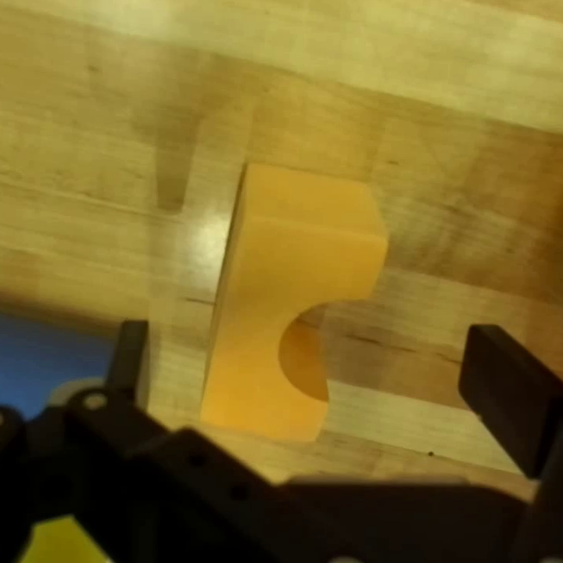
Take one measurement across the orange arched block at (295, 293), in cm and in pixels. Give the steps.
True span: about 8.0 cm
Edge pixels: (263, 435), (323, 177)
Span in pixels = sqrt((323 - 263)^2 + (435 - 177)^2) = 265 px
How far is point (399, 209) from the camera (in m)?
0.180
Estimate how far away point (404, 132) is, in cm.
16.7
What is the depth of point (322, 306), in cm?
20.1
